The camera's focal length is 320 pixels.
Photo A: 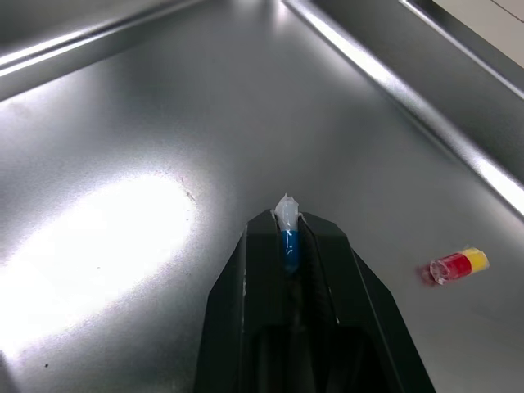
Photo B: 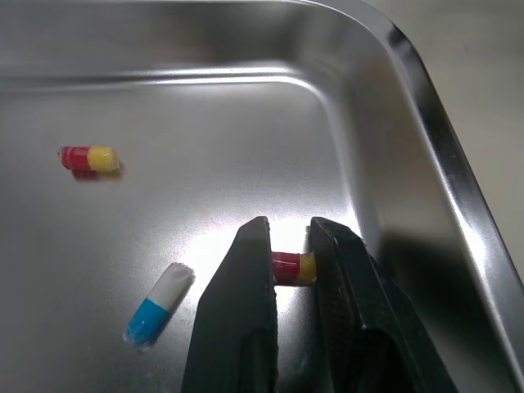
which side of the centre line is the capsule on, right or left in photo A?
right
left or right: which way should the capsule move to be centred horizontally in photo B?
right
